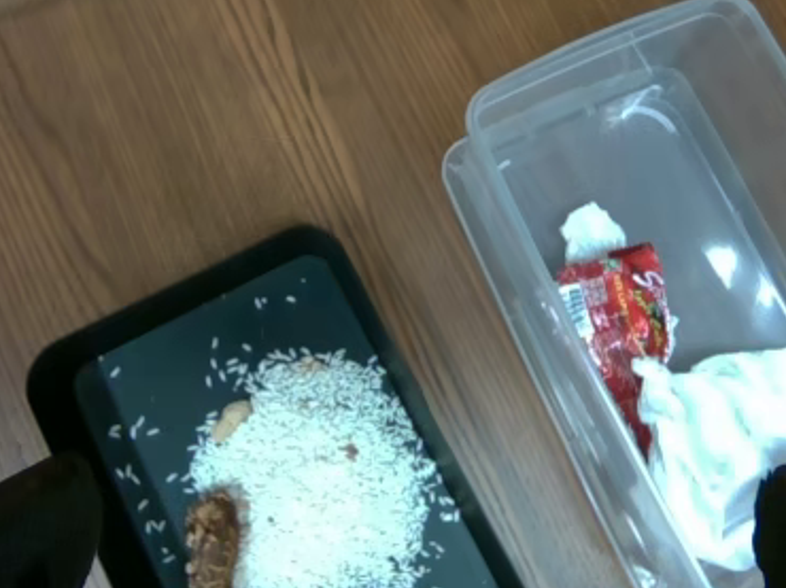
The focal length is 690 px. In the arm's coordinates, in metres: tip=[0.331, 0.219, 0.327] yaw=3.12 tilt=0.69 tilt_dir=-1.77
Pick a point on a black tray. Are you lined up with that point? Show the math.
Black tray: pixel (124, 372)
Where the gripper would land if it went straight down: (350, 425)
Error right in the image ≈ -0.133 m
Error up in the image ≈ 0.029 m
Image right, in the arm's axes = (cos(yaw), sin(yaw)) = (cos(3.12), sin(3.12)) = (-1.000, 0.022)
Image up, in the arm's axes = (-sin(yaw), cos(yaw)) = (-0.022, -1.000)
Move = error right × image right + error up × image up = -0.133 × (-1.000, 0.022) + 0.029 × (-0.022, -1.000) = (0.132, -0.032) m
Goal = tip + move = (0.331, 0.219) + (0.132, -0.032) = (0.463, 0.187) m
Length of the move = √(0.132² + (-0.032)²) = 0.136 m
Lined up (within 0.02 m)? 0.136 ≥ 0.02, so no
